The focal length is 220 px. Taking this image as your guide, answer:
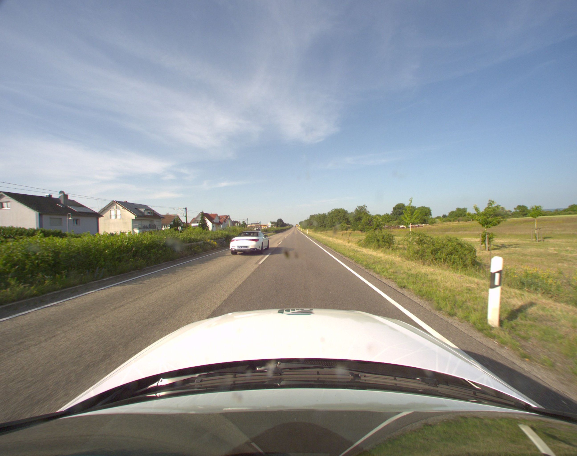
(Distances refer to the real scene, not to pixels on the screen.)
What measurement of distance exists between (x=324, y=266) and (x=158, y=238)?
762 cm

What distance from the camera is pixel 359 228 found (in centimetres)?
5229

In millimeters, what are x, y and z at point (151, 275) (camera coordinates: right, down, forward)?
(-4688, 1616, 7175)

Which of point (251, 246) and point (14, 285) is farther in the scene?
point (251, 246)

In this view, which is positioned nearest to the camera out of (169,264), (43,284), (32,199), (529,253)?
(43,284)

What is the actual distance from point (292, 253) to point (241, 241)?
342 centimetres

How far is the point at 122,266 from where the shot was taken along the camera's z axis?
709 cm

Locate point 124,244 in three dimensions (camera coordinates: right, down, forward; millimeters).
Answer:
(-6329, 653, 8107)

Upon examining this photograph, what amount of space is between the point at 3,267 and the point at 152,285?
291 centimetres

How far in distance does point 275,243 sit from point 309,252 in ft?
27.3

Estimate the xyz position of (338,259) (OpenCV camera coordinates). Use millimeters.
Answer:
(2161, 1524, 10220)

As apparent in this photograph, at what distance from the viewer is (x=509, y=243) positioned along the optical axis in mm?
22283

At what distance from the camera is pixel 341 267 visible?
8313mm

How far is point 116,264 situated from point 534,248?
2739 centimetres

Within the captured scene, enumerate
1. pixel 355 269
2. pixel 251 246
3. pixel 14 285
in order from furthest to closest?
pixel 251 246
pixel 355 269
pixel 14 285

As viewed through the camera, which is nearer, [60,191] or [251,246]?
[251,246]

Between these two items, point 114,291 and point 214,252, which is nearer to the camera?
point 114,291

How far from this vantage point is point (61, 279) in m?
5.36

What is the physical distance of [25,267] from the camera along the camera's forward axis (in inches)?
201

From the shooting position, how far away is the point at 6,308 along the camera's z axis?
13.4 ft

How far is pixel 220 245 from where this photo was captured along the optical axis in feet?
54.4

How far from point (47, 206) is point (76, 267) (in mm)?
48433

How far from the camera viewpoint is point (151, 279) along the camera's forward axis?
6.74 m
